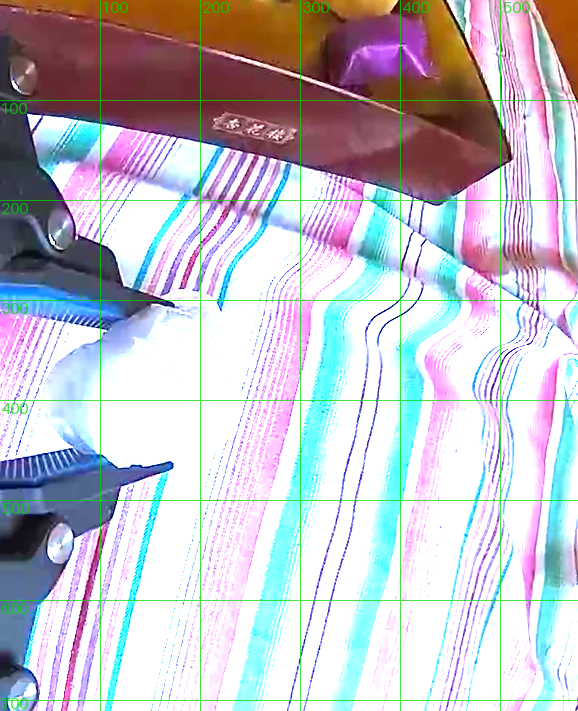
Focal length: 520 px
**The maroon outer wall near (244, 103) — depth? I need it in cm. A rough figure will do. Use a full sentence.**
The maroon outer wall near (244, 103) sits 18 centimetres from the camera.

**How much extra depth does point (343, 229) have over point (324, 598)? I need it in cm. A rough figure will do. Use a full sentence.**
The distance from the camera to point (343, 229) exceeds that to point (324, 598) by 4 centimetres.

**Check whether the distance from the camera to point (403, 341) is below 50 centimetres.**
Yes.

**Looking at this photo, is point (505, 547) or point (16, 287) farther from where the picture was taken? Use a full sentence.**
As for point (505, 547) and point (16, 287), the farther away is point (505, 547).

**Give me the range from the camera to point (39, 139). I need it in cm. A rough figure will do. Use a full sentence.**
From where the picture was taken, point (39, 139) is about 17 centimetres away.

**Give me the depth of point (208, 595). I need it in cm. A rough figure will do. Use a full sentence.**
In this image, the depth of point (208, 595) is roughly 16 centimetres.

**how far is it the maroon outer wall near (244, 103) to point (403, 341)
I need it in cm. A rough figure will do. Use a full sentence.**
The segment joining the maroon outer wall near (244, 103) and point (403, 341) has a length of 13 centimetres.

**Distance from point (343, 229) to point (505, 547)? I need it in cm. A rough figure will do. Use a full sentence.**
From point (505, 547) to point (343, 229) it is 18 centimetres.

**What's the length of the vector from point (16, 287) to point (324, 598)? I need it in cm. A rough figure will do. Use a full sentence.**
Point (324, 598) lies at a distance from point (16, 287) of about 16 centimetres.

